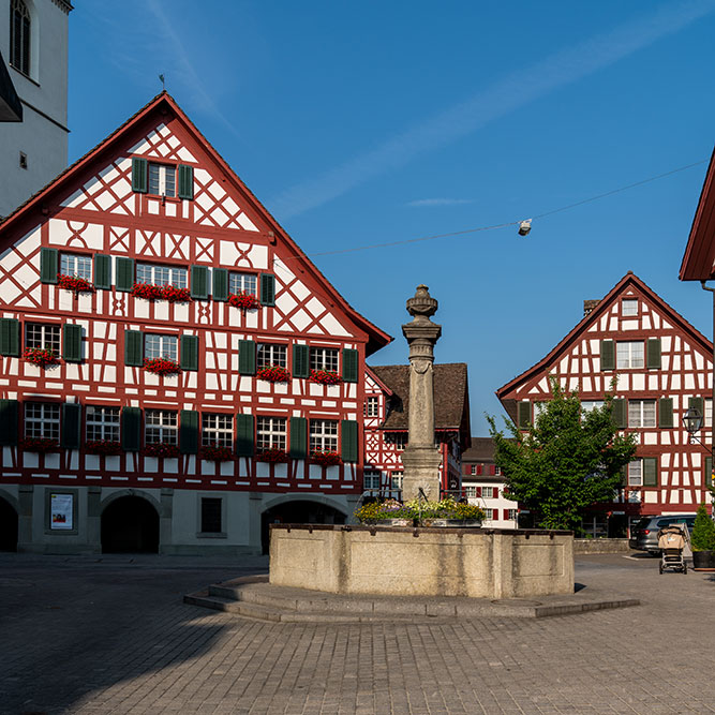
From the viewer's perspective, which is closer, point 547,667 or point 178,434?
point 547,667

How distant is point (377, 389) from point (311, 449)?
53.8ft

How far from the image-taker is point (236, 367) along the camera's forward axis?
34.2 m

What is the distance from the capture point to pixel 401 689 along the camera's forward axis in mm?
8602

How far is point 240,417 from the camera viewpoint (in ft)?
111

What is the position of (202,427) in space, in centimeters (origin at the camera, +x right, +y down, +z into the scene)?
(-498, 223, 3362)

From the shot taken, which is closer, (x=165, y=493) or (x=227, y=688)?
(x=227, y=688)

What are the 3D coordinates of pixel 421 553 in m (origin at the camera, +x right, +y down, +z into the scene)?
(0.92, 2.80, 14.97)

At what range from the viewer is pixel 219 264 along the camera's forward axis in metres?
34.4

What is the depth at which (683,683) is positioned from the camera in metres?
8.74

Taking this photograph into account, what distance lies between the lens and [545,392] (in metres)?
46.9

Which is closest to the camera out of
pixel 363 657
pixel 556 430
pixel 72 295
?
pixel 363 657

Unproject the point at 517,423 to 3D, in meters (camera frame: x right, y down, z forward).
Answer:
(7.27, 3.03, 47.81)

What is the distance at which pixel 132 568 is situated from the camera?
1011 inches

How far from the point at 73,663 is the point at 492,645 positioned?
4275 mm

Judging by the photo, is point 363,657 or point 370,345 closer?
point 363,657

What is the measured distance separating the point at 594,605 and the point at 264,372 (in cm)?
2072

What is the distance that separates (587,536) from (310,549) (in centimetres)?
2993

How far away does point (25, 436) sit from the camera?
31.3 meters

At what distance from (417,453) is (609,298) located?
28.7 m

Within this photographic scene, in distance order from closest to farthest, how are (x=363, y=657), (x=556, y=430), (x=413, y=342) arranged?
(x=363, y=657) → (x=413, y=342) → (x=556, y=430)

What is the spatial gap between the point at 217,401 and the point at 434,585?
1977cm

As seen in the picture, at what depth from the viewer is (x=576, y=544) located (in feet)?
117
